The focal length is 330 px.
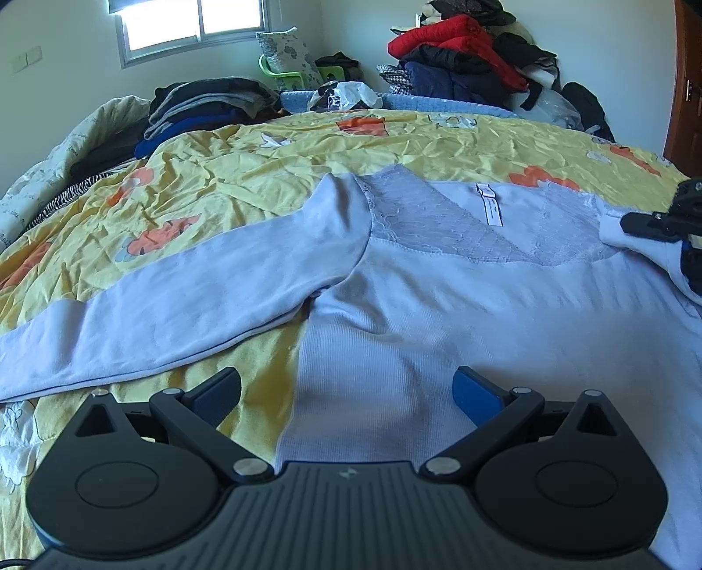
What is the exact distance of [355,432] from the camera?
132mm

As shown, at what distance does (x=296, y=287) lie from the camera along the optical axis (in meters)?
0.193

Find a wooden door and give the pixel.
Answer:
[685, 83]

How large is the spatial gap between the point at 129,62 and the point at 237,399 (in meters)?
2.097

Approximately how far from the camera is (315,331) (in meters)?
0.172

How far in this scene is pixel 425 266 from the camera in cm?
21.4

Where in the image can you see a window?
[193,22]

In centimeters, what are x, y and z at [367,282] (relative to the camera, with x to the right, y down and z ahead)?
(1.3, -0.6, 20.3)

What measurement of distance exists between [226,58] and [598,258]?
2320 millimetres

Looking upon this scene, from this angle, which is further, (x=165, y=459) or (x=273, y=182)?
(x=273, y=182)

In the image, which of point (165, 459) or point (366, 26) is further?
point (366, 26)

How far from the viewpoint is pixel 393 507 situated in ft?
0.158

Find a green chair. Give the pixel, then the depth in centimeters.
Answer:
(286, 78), 167.9 centimeters

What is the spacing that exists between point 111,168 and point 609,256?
928 mm

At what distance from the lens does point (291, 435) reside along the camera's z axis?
0.131m

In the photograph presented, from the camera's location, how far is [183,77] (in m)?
1.514

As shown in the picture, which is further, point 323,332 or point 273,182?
point 273,182

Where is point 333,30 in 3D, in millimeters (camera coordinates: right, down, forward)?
(-112, -2121, 2044)

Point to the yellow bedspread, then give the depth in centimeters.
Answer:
[245, 176], 35.4 centimeters

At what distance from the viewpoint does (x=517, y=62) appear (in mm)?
1148

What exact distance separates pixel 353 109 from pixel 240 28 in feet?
5.951
